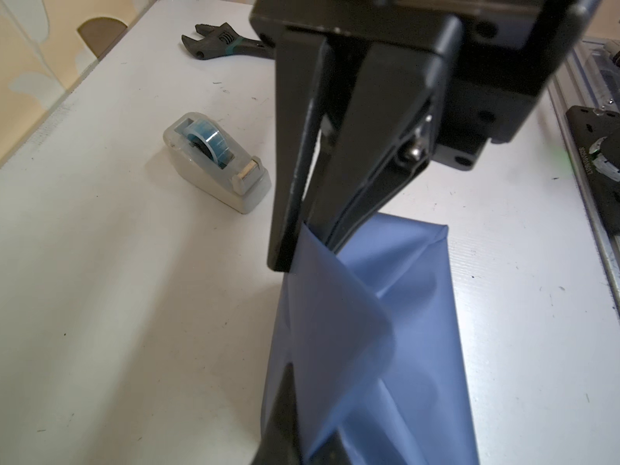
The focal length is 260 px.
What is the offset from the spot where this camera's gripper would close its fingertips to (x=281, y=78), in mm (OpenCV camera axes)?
(-8, -104, 1)

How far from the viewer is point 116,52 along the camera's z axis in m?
0.418

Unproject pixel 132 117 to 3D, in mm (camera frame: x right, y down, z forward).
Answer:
(-247, -149, 353)

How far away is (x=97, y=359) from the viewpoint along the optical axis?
223 millimetres

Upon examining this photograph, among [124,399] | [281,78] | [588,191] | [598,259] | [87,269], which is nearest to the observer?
[281,78]

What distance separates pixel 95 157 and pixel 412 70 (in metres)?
0.392

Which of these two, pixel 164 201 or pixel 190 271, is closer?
pixel 190 271

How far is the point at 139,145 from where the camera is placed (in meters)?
0.332

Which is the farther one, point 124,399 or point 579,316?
point 579,316

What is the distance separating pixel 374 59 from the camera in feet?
0.260

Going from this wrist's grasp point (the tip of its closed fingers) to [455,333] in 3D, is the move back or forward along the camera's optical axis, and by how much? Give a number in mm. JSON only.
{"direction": "forward", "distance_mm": 19}

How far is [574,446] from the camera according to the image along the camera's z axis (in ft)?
0.698

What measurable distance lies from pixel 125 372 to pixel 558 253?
0.444m

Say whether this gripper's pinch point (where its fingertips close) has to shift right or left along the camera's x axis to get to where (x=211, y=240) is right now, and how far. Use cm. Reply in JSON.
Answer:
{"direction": "left", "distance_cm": 10.4}

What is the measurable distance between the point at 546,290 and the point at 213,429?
1.107 ft

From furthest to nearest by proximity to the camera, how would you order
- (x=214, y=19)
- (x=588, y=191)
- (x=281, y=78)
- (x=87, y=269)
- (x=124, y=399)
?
(x=214, y=19) > (x=588, y=191) > (x=87, y=269) > (x=124, y=399) > (x=281, y=78)

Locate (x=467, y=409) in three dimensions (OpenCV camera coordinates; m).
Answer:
(0.063, 0.066, 0.105)

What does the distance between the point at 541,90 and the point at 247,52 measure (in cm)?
44.7

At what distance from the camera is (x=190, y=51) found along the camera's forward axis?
16.24 inches

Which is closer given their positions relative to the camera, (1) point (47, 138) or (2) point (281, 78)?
(2) point (281, 78)

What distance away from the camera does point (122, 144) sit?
331mm

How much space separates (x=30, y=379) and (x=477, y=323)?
1.317 feet

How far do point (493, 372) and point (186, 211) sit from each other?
1.109ft

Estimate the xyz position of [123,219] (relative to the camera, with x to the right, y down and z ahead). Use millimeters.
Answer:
(-208, -13, 284)

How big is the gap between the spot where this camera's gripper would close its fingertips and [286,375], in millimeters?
13

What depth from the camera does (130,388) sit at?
0.215 metres

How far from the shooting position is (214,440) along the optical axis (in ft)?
0.665
